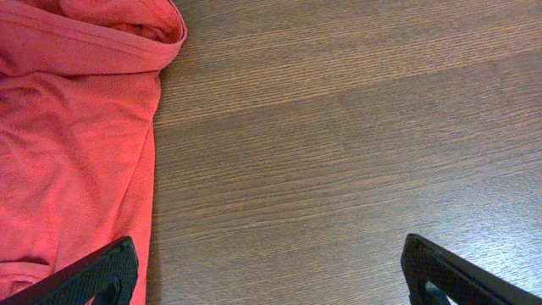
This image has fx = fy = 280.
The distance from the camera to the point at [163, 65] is 23.0 cm.
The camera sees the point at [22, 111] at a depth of 21.7 cm.
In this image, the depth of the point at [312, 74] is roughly 24.6 cm.
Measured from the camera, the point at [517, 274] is 24.2 cm away.
